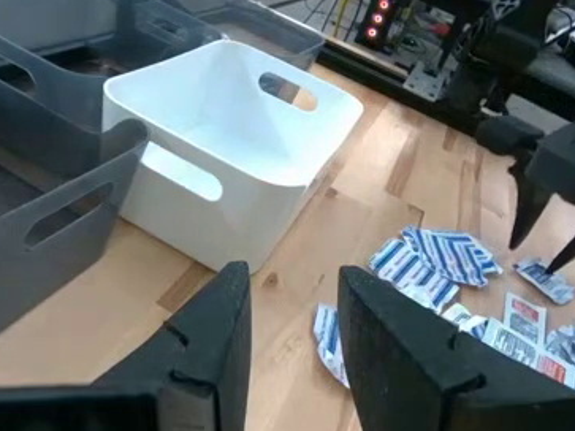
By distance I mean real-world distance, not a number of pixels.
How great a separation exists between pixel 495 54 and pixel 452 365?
2.262ft

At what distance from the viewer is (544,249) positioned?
548 mm

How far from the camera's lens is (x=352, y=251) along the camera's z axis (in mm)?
410

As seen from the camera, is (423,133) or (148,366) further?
(423,133)

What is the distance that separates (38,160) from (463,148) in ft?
1.832

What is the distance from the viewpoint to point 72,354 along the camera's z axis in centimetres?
24.9

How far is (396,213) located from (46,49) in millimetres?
354

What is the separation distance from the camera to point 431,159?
636 mm

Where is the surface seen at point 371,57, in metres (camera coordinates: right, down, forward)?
(0.139, -0.264, 0.861)

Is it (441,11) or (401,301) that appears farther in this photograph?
(441,11)

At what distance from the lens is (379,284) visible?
97 millimetres

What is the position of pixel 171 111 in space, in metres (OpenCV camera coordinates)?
(-0.091, -0.081, 0.393)

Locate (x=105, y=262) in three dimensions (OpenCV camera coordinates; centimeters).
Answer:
(-11.0, 2.8, 30.2)

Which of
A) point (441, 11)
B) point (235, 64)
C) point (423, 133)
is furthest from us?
point (441, 11)

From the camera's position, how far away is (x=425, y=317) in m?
0.082

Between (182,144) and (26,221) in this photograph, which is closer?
(26,221)

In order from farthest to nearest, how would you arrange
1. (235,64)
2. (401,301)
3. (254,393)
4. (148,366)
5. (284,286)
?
1. (235,64)
2. (284,286)
3. (254,393)
4. (401,301)
5. (148,366)

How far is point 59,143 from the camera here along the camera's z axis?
310mm

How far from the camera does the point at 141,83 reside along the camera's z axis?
0.330m

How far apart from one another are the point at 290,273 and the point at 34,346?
17.3 centimetres

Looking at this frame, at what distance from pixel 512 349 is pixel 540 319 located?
0.271 feet

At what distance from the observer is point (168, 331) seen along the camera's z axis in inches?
2.89

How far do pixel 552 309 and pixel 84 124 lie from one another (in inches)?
15.79
